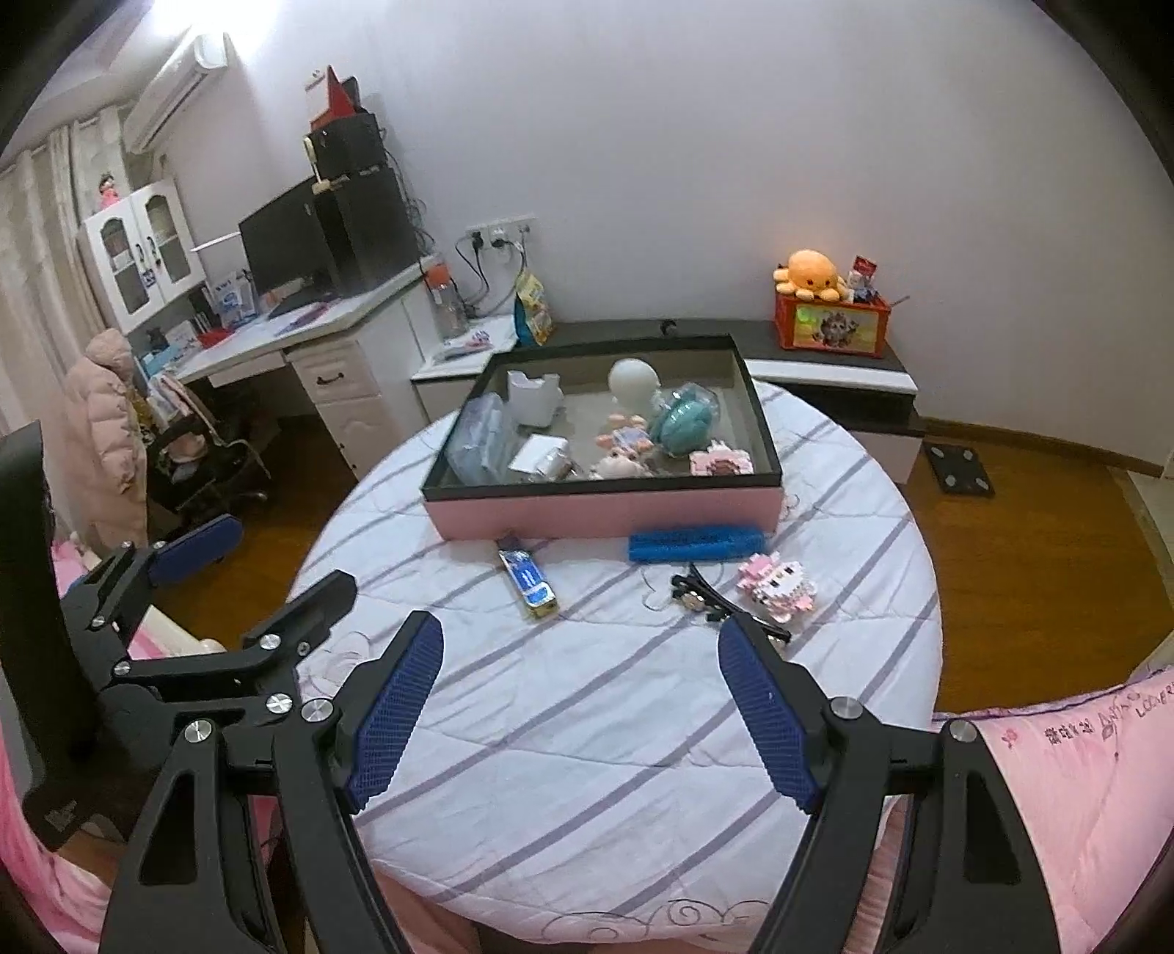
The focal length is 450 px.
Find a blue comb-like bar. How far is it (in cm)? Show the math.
Location: (698, 548)
Edge pixels: (627, 546), (765, 542)
Size in the image = sqrt((765 - 627)**2 + (546 - 542)**2) = 138 px
Actual size ~ 10.2 cm
Distance = focal length * actual size / size in the image = 450 * 10.2 / 138 = 33.3 cm
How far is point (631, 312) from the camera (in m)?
1.371
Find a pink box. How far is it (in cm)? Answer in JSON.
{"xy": [602, 514], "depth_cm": 33.6}
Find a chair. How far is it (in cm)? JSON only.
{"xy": [211, 456], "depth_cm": 136.0}
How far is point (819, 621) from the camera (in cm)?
26.3
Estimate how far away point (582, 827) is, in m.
0.200
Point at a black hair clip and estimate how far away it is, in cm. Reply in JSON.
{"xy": [698, 596], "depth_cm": 29.1}
